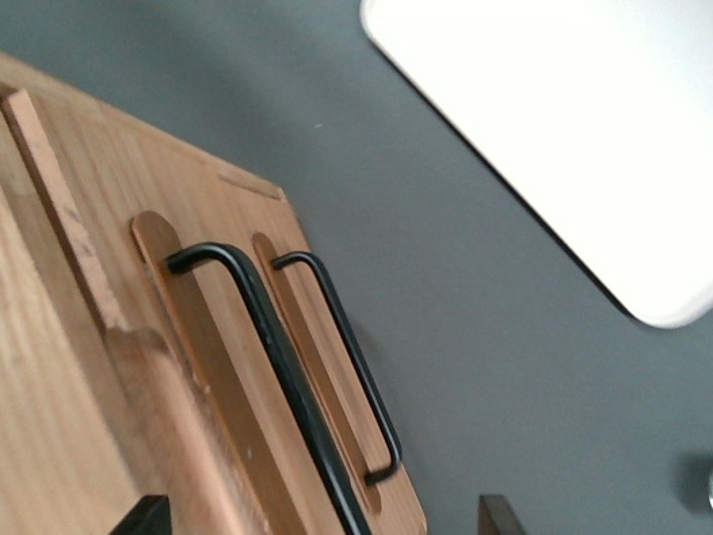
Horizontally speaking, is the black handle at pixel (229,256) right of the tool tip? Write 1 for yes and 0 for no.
0

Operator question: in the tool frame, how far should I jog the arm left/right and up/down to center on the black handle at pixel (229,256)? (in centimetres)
left 3.6, up 7.3

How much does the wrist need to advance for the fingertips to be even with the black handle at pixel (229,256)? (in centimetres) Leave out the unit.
5.0

